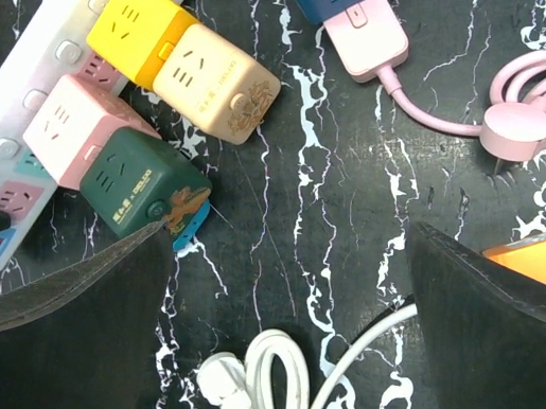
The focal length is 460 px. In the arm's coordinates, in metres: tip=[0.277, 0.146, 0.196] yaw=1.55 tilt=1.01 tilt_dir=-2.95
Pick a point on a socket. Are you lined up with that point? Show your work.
Socket: pixel (215, 85)
Where the gripper would land if it went straight down: (370, 222)
Error right in the image ≈ -0.085 m
Error up in the image ≈ 0.088 m
Image right, in the arm's axes = (cos(yaw), sin(yaw)) = (cos(1.55), sin(1.55)) = (0.021, 1.000)
Image up, in the arm's axes = (-sin(yaw), cos(yaw)) = (-1.000, 0.021)
Move = error right × image right + error up × image up = -0.085 × (0.021, 1.000) + 0.088 × (-1.000, 0.021) = (-0.090, -0.083) m
Target = tip + move = (0.277, 0.146) + (-0.090, -0.083) = (0.187, 0.063) m
Distance to move = √((-0.090)² + (-0.083)²) = 0.122 m
Lined up (within 0.02 m)? 0.122 ≥ 0.02, so no
